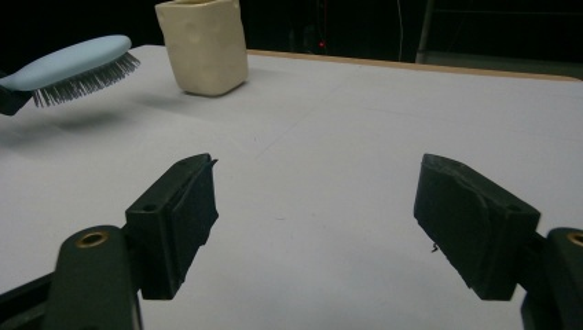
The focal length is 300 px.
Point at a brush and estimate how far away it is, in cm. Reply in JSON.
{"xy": [84, 68], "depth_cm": 29.2}
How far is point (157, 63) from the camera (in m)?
0.537
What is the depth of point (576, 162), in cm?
22.6
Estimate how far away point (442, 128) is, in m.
0.281
